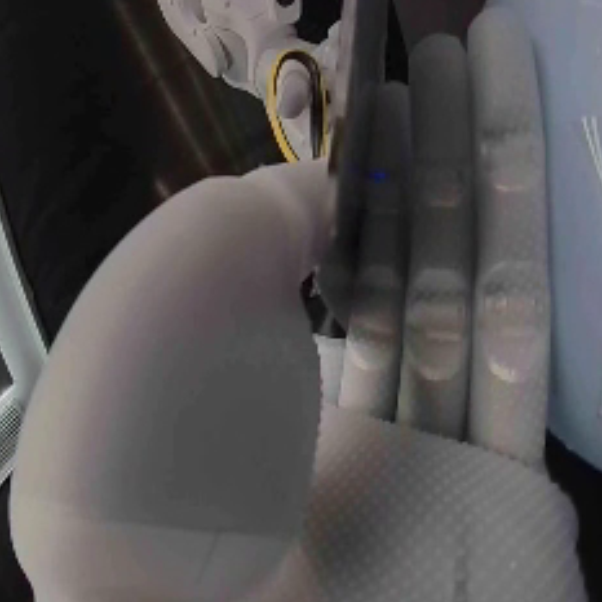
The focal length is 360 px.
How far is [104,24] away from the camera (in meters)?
0.920

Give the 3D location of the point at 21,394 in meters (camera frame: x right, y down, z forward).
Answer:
(-1.106, 0.343, 1.141)

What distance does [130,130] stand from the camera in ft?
3.443

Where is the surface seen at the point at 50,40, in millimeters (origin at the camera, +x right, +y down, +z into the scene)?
(-883, -714, 894)

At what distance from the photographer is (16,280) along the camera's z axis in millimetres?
1092

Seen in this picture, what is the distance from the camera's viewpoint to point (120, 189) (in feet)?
3.618

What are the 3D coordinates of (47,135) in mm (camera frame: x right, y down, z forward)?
(-909, -452, 996)

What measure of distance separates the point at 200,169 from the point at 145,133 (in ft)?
0.711

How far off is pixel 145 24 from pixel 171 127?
1.005ft

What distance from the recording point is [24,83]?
919 mm

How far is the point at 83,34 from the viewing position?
916 mm

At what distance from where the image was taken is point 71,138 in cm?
101.7

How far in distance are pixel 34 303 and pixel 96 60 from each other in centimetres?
81.1

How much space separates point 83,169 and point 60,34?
408 mm

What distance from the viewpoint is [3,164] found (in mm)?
991

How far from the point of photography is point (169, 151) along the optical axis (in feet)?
3.587
